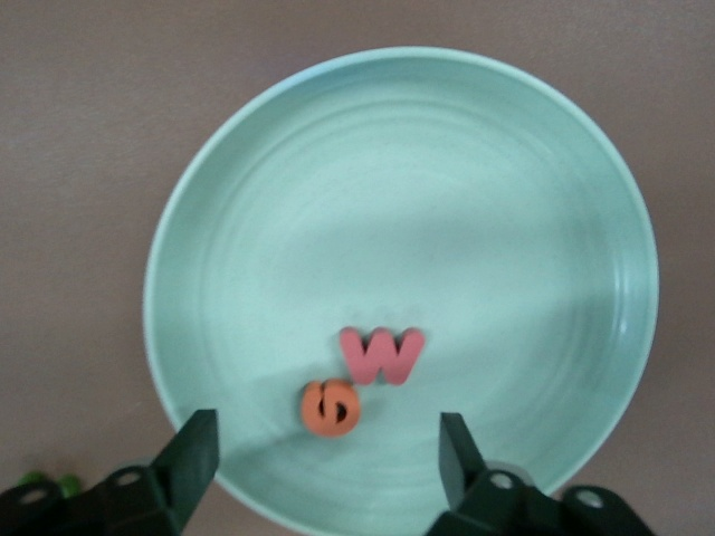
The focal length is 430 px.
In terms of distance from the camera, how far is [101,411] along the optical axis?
0.630 feet

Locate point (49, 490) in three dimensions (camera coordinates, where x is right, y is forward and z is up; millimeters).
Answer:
(-75, 104, -54)

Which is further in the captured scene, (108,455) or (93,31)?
(108,455)

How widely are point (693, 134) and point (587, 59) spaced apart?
0.058 m

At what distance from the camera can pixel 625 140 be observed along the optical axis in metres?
0.183

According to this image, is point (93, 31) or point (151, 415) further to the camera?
point (151, 415)

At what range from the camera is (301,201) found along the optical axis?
0.174 metres

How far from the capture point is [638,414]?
20.7 cm

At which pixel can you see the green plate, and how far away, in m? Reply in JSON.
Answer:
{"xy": [480, 168], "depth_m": 0.175}

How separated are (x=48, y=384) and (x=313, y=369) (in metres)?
0.117

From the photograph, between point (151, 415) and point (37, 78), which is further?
point (151, 415)

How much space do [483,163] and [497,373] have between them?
93 mm

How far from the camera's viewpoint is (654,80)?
0.179m

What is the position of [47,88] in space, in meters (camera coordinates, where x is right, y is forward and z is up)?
(-0.122, 0.167, 0.070)

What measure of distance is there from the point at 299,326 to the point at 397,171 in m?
0.076

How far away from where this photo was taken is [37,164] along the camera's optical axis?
17.1 centimetres

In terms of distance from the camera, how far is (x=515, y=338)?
191 mm

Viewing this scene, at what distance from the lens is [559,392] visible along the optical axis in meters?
0.192
